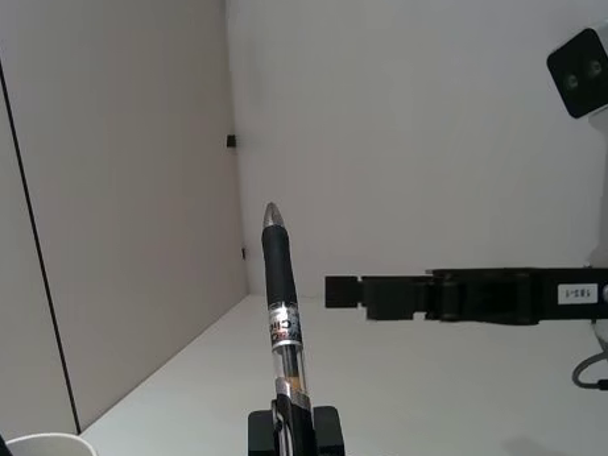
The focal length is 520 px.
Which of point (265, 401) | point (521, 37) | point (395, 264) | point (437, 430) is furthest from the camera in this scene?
point (395, 264)

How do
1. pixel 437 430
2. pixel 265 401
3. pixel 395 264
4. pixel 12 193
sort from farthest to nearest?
pixel 395 264, pixel 265 401, pixel 437 430, pixel 12 193

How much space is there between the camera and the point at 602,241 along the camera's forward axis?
65.7 centimetres

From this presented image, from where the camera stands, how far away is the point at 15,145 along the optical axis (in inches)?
16.97

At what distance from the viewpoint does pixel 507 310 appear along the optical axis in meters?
0.248

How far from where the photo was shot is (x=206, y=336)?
2.243ft

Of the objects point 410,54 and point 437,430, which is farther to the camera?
point 410,54

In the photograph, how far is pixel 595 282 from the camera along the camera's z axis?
0.878 feet

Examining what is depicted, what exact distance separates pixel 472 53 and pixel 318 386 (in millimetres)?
434

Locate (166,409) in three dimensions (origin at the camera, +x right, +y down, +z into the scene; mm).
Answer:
(-141, 186, 518)

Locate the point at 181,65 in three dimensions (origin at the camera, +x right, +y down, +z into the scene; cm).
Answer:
(-15.2, -20.1, 64.3)

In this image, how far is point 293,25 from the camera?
2.277ft

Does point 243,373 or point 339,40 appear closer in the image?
point 243,373

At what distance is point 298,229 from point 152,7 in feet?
1.140

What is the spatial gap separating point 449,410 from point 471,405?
0.080 ft

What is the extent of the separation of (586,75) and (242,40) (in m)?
0.509

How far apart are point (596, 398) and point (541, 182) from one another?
0.873 ft

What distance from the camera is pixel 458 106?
26.15 inches

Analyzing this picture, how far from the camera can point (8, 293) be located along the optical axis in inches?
16.30

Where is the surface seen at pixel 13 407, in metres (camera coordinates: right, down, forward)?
(-0.241, 0.149, 0.409)

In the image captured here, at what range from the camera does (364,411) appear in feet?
1.660

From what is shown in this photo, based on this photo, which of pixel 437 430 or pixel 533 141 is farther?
pixel 533 141
